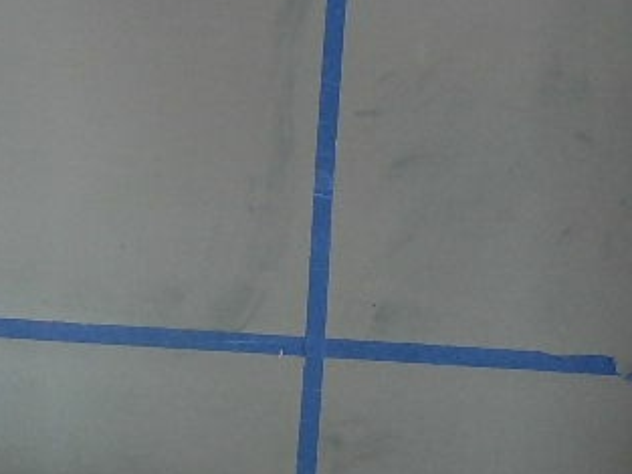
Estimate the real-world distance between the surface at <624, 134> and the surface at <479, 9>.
98 millimeters
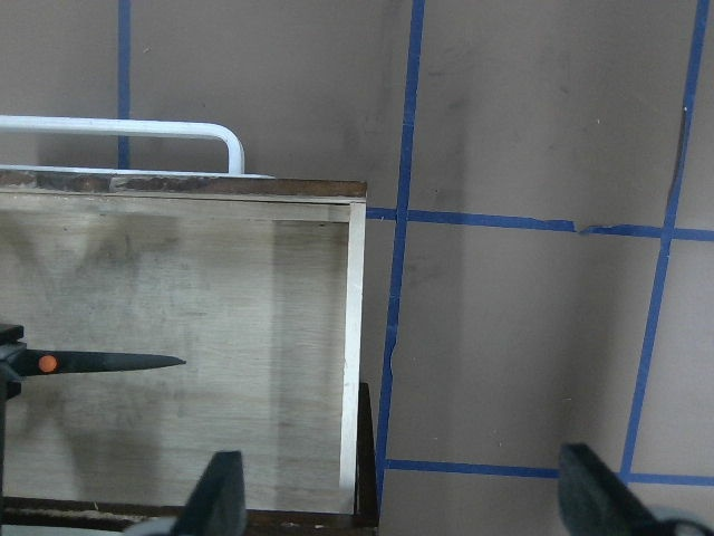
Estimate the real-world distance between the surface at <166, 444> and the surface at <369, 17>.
368 millimeters
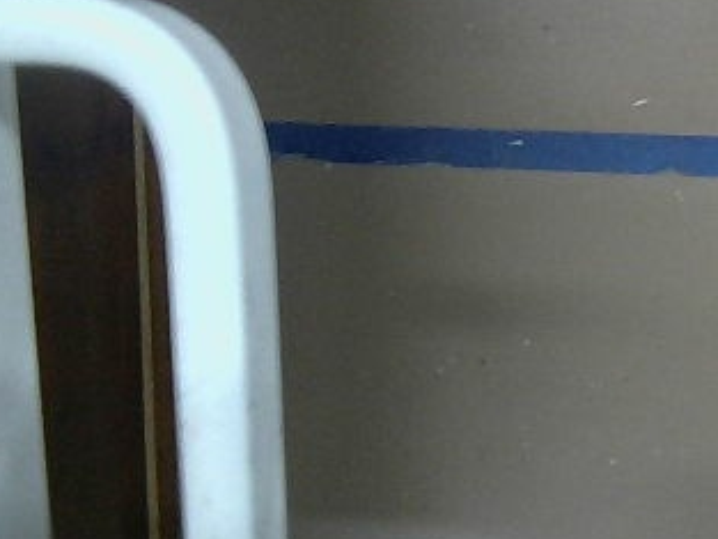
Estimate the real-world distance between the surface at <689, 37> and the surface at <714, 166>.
31 millimeters
